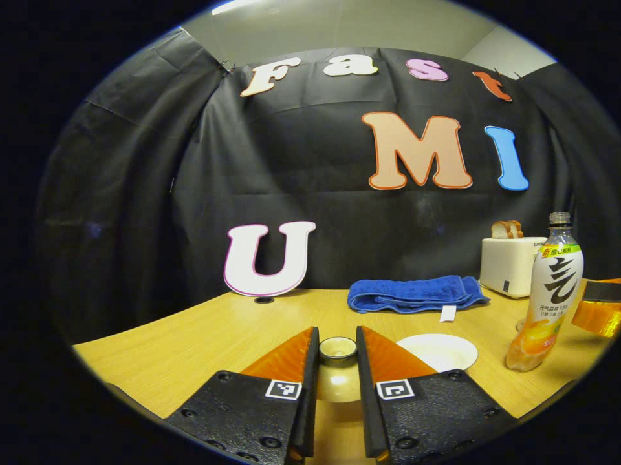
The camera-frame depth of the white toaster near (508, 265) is 30.2 centimeters.
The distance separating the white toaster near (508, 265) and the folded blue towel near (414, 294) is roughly 24.6 centimeters.
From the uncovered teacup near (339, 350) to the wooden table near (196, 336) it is 27.3 centimeters.
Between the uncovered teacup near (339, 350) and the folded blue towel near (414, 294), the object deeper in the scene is the folded blue towel.
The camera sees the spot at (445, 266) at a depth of 52.5 centimeters.
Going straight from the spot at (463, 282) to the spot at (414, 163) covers 41.9 centimeters.
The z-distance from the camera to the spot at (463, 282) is 40.6 centimeters.
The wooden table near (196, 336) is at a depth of 25.9 centimeters.
